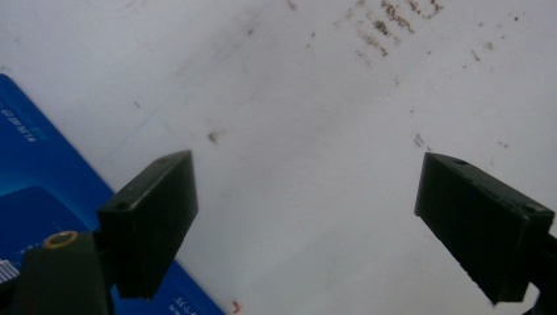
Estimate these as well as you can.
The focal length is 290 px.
[request] Of the two, the spot at pixel 294,168 and the spot at pixel 108,213, which is closest to the camera?
(A) the spot at pixel 294,168
(B) the spot at pixel 108,213
[reply] (B) the spot at pixel 108,213
[request] Estimate the camera's range to the spot at pixel 491,83.
(A) 10.6 cm
(B) 18.9 cm
[reply] (B) 18.9 cm
[request] Estimate how far from the lens the spot at pixel 280,109 is.
(A) 19.6 cm
(B) 91.9 cm
(C) 9.1 cm
(D) 42.5 cm
[reply] (A) 19.6 cm
